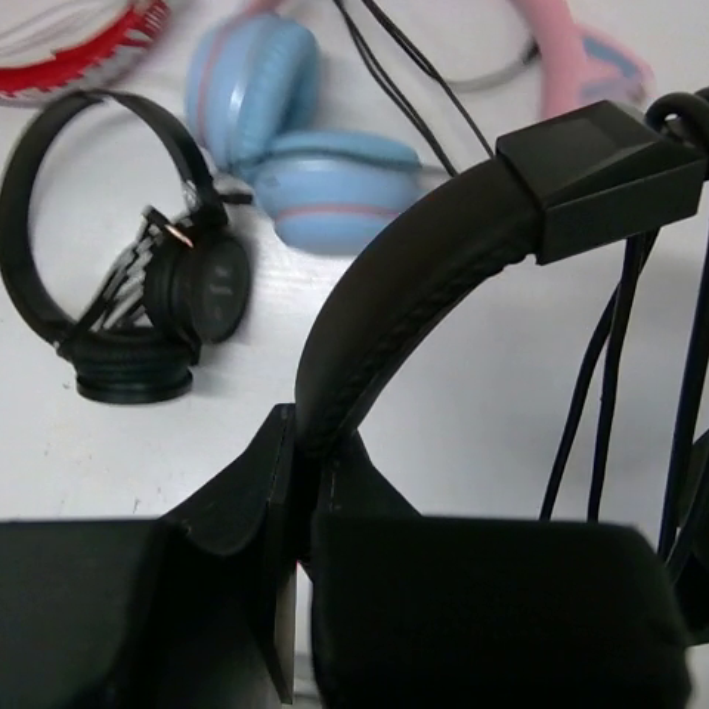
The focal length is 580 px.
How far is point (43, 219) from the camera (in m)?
0.377
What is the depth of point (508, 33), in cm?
33.6
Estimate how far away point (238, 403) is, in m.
0.378
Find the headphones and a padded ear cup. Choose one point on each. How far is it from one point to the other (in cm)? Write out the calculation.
Headphones: at (183, 273), depth ≈ 30.7 cm
Padded ear cup: at (253, 81), depth ≈ 28.1 cm
Offset across the image ≈ 9.9 cm
Depth offset = 30.7 - 28.1 = 2.6 cm
Straight-line distance = sqrt(offset across the image^2 + depth offset^2) = sqrt(9.9^2 + 2.6^2) = 10.2 cm
